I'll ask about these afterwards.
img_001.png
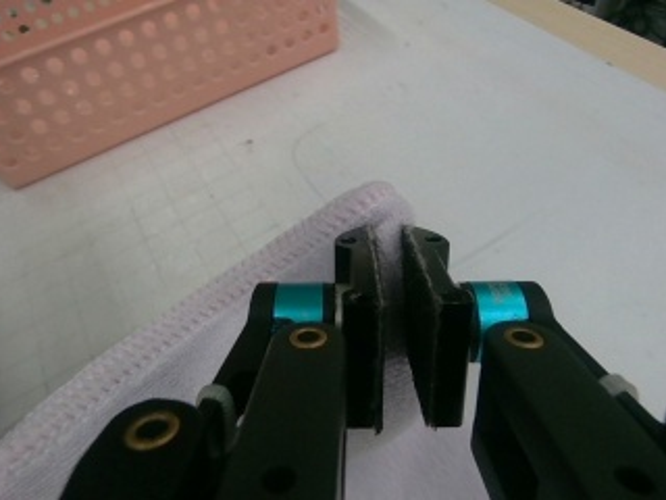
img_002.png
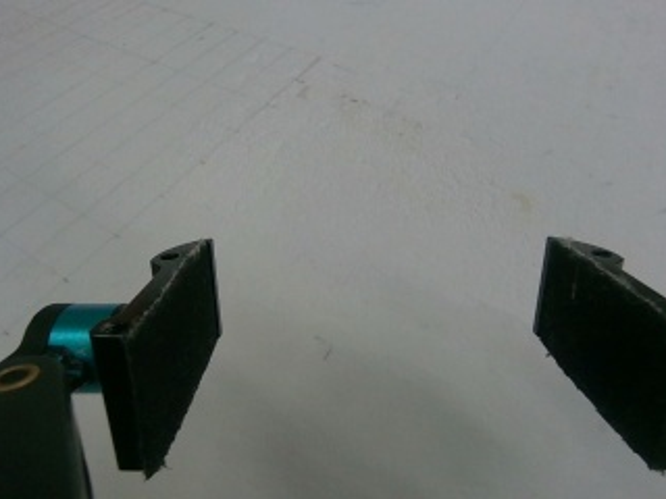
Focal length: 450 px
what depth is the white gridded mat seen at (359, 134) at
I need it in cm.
20.4 centimeters
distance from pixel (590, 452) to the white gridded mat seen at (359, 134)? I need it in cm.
14.7 centimeters
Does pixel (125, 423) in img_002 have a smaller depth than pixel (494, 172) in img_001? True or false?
True
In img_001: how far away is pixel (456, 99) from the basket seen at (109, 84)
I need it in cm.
23.4 centimeters
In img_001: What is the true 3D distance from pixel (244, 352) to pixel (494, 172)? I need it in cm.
23.5 centimeters
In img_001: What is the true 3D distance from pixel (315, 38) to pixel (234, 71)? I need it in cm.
6.9 centimeters
